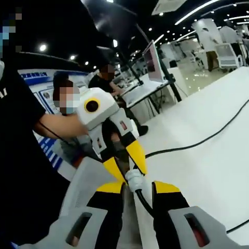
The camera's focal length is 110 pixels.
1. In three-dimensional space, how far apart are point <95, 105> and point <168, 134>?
Roughly 13.7 inches in a straight line.
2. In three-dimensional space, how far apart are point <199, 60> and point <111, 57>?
Roughly 142.4 inches in a straight line.
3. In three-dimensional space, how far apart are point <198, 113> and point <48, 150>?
Roughly 63.4 inches in a straight line.
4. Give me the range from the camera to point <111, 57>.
That's 47.5 inches.
